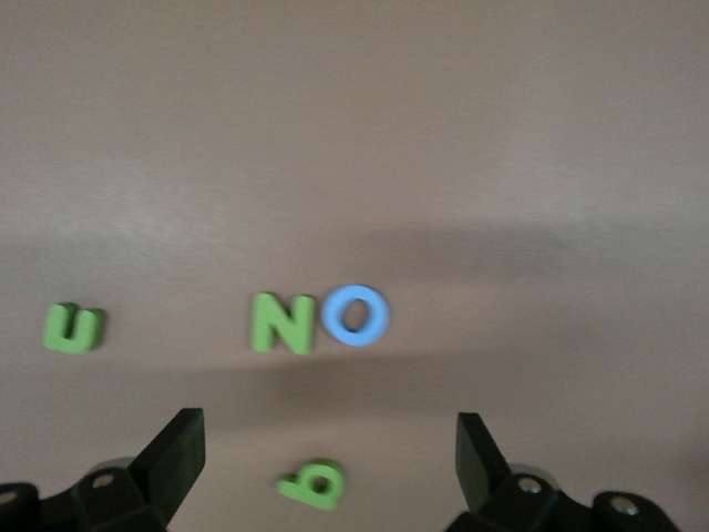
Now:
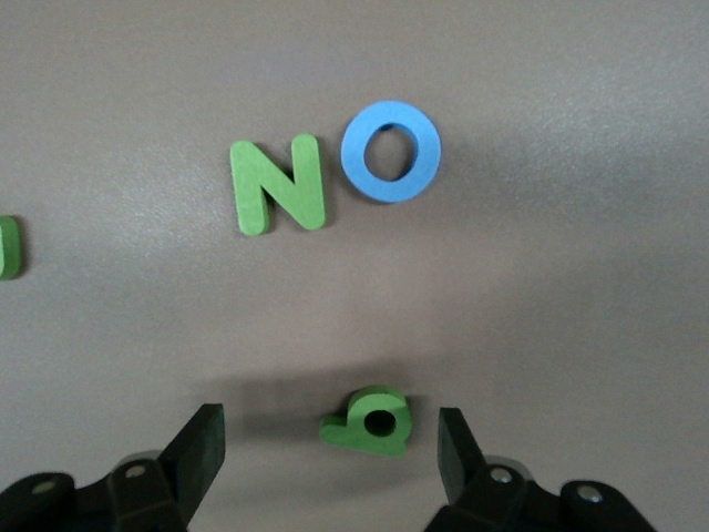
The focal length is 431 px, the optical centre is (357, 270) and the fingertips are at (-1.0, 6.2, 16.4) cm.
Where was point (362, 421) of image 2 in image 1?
[308, 482]
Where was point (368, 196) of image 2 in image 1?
[338, 339]
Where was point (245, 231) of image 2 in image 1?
[254, 348]
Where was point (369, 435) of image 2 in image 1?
[312, 492]
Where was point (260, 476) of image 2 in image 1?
[227, 510]
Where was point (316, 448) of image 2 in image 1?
[270, 496]
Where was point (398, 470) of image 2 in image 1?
[329, 520]
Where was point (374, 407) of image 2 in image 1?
[318, 474]
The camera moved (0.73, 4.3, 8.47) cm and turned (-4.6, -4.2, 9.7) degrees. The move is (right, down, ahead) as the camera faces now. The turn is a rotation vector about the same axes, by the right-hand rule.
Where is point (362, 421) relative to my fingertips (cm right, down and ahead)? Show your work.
Same point in image 1: (308, 482)
Lens distortion: small, but there's too little parallax to triangulate reliably
Depth by eye: about 15.6 cm
Right of the camera = (x - centre x) * depth / focal length = (362 - 357) * 15.6 / 431 = 0.2 cm
Down from the camera = (y - centre y) * depth / focal length = (421 - 270) * 15.6 / 431 = 5.5 cm
Offset = (right, down, depth) - fingertips = (0.2, 5.5, 15.6) - (-1.0, 6.2, 16.4) = (1.2, -0.7, -0.8) cm
Between the fingers? yes
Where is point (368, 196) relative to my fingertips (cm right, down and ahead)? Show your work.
Same point in image 1: (338, 339)
Lens distortion: small
Without the rotation = (338, 339) rotated by (4.6, 4.2, -9.7) degrees = (378, 304)
Disparity in y = 304 - 196 = 108 px
Pixels from centre = 304 - 270 = 34 px
Depth = (focal length * move down - pixels from centre * move ahead) / disparity = (431 * 4.3 - 34 * 8.47) / 108 = (1853.3 - 287.98) / 108 = 1565.32 / 108 = 14.5 cm
Right of the camera = (x - centre x) * depth / focal length = (368 - 357) * 14.5 / 431 = 0.4 cm
Down from the camera = (y - centre y) * depth / focal length = (196 - 270) * 14.5 / 431 = -2.5 cm
Offset = (right, down, depth) - fingertips = (0.4, -2.5, 14.5) - (-1.0, 6.2, 16.4) = (1.4, -8.7, -1.9) cm
Between the fingers? no
